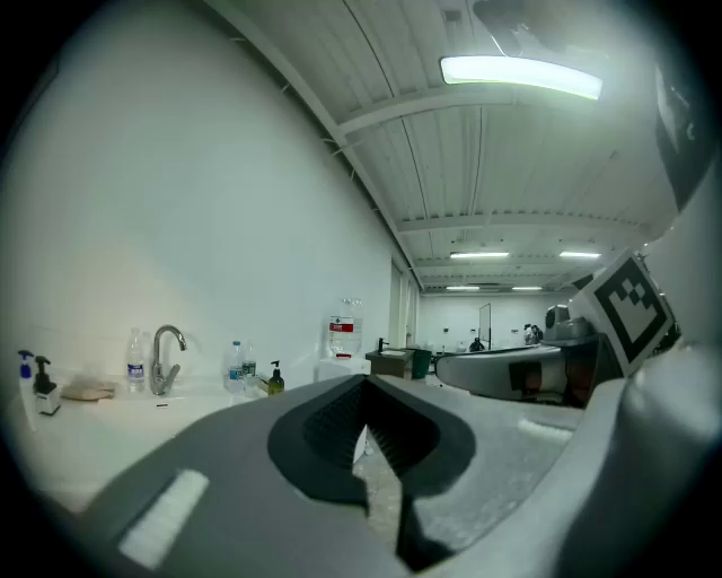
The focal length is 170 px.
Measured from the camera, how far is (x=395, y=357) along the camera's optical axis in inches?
74.23

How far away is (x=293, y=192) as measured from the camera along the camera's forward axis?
1.026 meters

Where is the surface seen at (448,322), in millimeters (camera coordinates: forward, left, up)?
(4529, -2438, -922)

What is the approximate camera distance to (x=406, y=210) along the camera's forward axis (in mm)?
2498

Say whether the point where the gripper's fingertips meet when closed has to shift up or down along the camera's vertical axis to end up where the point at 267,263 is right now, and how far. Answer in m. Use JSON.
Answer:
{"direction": "up", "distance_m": 0.202}

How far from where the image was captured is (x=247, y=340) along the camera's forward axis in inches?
29.30

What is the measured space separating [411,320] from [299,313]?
12.611ft

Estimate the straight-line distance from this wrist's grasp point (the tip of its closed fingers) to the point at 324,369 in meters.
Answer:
1.156

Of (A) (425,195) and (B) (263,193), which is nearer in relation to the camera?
(B) (263,193)

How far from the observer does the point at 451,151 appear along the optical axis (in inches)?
54.66

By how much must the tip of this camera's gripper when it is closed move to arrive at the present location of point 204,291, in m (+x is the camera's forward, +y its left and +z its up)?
(0.458, 0.679, 0.046)

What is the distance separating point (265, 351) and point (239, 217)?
0.720 metres

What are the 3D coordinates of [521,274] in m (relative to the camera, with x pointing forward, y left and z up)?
(3.835, -4.551, 0.439)

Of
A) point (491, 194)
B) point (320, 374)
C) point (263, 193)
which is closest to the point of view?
point (263, 193)

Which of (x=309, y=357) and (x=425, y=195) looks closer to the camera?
(x=309, y=357)

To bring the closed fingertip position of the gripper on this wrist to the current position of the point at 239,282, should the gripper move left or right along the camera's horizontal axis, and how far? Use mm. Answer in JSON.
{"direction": "left", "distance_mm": 607}

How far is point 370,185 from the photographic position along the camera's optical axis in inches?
70.60

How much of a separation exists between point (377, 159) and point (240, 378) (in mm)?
2244

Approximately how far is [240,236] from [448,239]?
3.469 meters

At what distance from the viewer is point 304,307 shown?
1.124 meters

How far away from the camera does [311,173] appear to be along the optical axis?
1.178 m

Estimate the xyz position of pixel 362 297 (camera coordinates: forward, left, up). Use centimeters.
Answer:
(196.4, 0.5, -8.5)

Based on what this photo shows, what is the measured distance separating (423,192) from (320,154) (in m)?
1.459

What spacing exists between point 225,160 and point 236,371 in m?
0.995

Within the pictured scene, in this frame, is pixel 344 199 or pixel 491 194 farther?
pixel 491 194

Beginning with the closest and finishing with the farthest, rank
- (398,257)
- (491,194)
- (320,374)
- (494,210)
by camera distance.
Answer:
(320,374)
(491,194)
(494,210)
(398,257)

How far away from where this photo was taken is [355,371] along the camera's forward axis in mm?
1070
